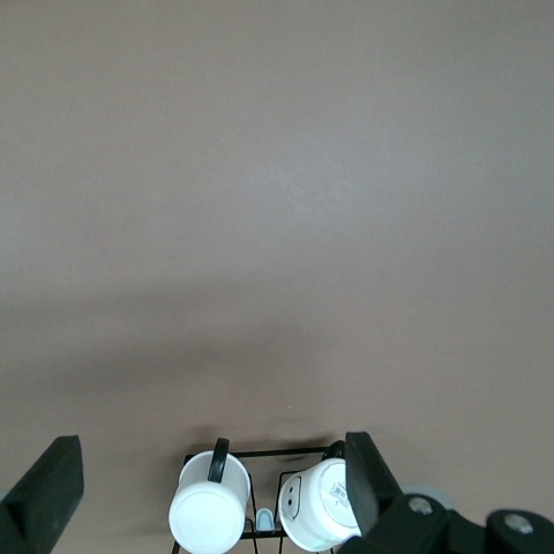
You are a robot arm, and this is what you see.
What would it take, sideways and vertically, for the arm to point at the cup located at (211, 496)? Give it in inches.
0.9 in to the left, 8.8 in down

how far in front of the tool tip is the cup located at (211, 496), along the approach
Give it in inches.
around 12.3 in

